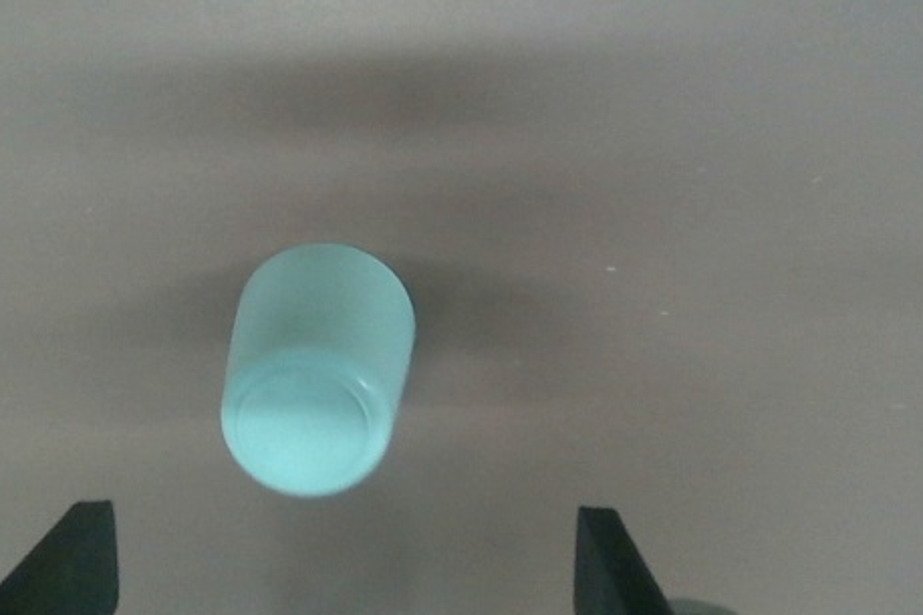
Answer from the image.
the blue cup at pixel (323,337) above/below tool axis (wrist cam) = Up: 1.6 centimetres.
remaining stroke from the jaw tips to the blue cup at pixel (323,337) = 9.9 centimetres.
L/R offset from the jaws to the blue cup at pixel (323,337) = Left: 1.6 centimetres.
